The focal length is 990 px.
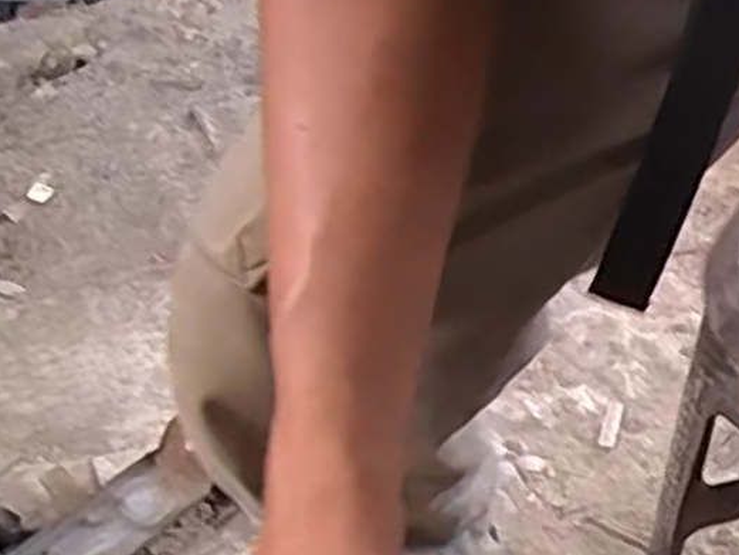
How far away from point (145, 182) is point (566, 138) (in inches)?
43.01

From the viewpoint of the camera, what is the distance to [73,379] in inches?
41.75

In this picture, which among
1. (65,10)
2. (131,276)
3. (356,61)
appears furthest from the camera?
(65,10)

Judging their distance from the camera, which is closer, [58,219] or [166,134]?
[58,219]

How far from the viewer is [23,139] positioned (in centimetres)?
155.9

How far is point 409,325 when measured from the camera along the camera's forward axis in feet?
1.04

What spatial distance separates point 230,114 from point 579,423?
0.84m

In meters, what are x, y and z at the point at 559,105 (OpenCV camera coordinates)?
(0.072, -0.065, 0.374)

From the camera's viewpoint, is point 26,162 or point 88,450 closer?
point 88,450

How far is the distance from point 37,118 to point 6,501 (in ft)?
2.84

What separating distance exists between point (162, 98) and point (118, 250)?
45.7cm

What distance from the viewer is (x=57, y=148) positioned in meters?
1.52

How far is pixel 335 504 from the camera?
0.966 ft

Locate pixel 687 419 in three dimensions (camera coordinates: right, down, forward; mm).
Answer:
(209, 94, 642)

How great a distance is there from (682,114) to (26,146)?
1.34 m

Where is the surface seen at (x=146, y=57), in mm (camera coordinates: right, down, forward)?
(-398, -393, 1796)

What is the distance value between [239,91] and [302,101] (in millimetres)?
1328

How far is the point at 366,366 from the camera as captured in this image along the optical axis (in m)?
0.31

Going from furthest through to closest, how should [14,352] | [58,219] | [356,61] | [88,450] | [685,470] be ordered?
1. [58,219]
2. [14,352]
3. [88,450]
4. [685,470]
5. [356,61]

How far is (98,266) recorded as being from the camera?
1253mm

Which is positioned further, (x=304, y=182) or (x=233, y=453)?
(x=233, y=453)

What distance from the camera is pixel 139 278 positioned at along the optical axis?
1213mm

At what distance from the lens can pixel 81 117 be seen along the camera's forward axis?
158.7 centimetres
